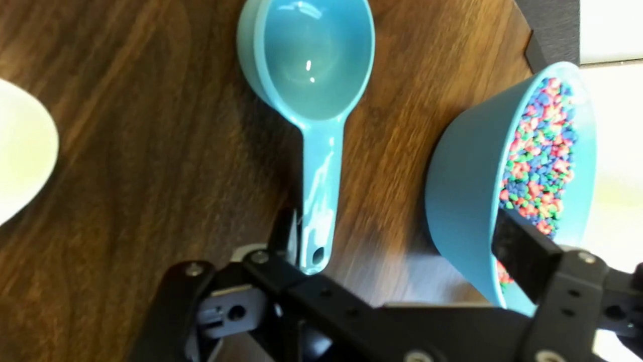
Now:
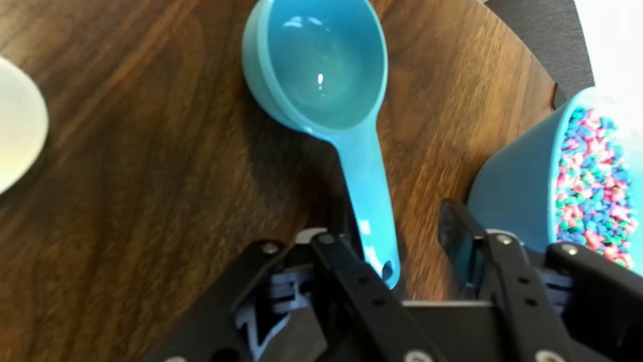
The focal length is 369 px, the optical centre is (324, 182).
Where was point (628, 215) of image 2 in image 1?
[567, 168]
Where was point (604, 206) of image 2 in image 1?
[549, 160]
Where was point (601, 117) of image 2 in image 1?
[560, 84]
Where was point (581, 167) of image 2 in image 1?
[535, 129]
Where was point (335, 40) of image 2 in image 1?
[320, 24]
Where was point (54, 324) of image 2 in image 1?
[86, 297]
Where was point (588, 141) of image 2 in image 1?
[546, 106]
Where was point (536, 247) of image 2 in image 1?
[481, 213]
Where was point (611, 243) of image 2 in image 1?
[548, 191]
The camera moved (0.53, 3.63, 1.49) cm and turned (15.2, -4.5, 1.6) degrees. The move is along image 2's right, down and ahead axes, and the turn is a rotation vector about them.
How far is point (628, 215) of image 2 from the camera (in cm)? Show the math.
Match in image 1: (567, 168)
Lens distortion: small
Corrected for the turn = (567, 168) rotated by (-15.2, 4.5, -1.6) degrees = (618, 262)
Disparity in y = 262 - 215 = 47 px
Pixels from centre = 262 - 182 = 80 px
Depth = (focal length × move down - pixels from centre × move ahead) / disparity = (369 × 3.63 - 80 × 1.49) / 47 = (1339.47 - 119.2) / 47 = 1220.27 / 47 = 26.0 cm
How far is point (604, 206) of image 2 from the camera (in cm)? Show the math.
Match in image 1: (549, 160)
Lens distortion: small
Corrected for the turn = (549, 160) rotated by (-15.2, 4.5, -1.6) degrees = (596, 253)
Disparity in y = 253 - 206 = 47 px
Pixels from centre = 253 - 182 = 71 px
Depth = (focal length × move down - pixels from centre × move ahead) / disparity = (369 × 3.63 - 71 × 1.49) / 47 = (1339.47 - 105.79) / 47 = 1233.68 / 47 = 26.2 cm
